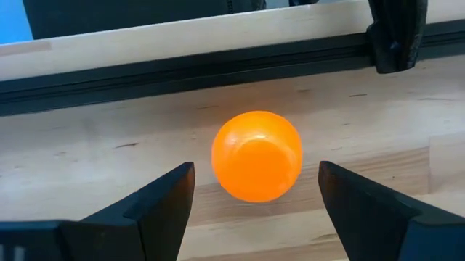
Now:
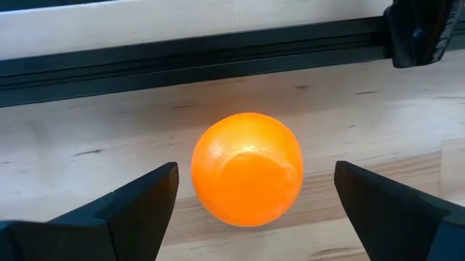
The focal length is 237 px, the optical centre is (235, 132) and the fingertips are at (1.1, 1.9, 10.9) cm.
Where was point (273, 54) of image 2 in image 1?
[278, 64]
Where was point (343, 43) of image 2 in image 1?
[334, 55]
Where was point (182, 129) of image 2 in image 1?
[203, 126]
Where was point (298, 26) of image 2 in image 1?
[298, 41]
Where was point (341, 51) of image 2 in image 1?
[333, 61]
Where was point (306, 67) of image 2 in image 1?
[305, 74]
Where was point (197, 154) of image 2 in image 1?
[216, 145]
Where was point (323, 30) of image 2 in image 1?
[318, 44]
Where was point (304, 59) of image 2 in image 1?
[304, 67]
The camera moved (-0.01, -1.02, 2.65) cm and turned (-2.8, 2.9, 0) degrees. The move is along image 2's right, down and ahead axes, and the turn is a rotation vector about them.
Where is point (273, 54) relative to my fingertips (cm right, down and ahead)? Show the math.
In image 1: (278, 64)
Lens distortion: small
With the camera's turn undone = (278, 64) rotated by (2.8, -2.9, 0) degrees = (266, 52)
Parallax in x = 266 − 273 = -7 px, too small to triangulate
Depth by eye ≈ 11.7 cm
Right of the camera = (x − centre x) × depth / focal length = (273 − 235) × 11.7 / 237 = 1.9 cm
Down from the camera = (y − centre y) × depth / focal length = (54 − 132) × 11.7 / 237 = -3.9 cm
Offset = (right, down, depth) − fingertips = (1.9, -3.9, 11.7) − (1.1, 1.9, 10.9) = (0.8, -5.8, 0.8) cm
Would closing now pinch that exact spot? no
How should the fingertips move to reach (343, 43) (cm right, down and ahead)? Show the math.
In image 1: (334, 55)
Lens distortion: small
With the camera's turn undone = (334, 55) rotated by (2.8, -2.9, 0) degrees = (322, 44)
Parallax in x = 322 − 343 = -21 px
Pixels from centre = 322 − 235 = 87 px
Depth = (focal length × move right − pixels from centre × move ahead) / parallax = (237 × (-0.01) − 87 × 2.65) / (-21) = (-2.37 − 230.55) / (-21) = -232.92 / (-21) = 11.1 cm
Right of the camera = (x − centre x) × depth / focal length = (343 − 235) × 11.1 / 237 = 5.1 cm
Down from the camera = (y − centre y) × depth / focal length = (43 − 132) × 11.1 / 237 = -4.2 cm
Offset = (right, down, depth) − fingertips = (5.1, -4.2, 11.1) − (1.1, 1.9, 10.9) = (4.0, -6.1, 0.2) cm
Would closing now pinch that exact spot? no
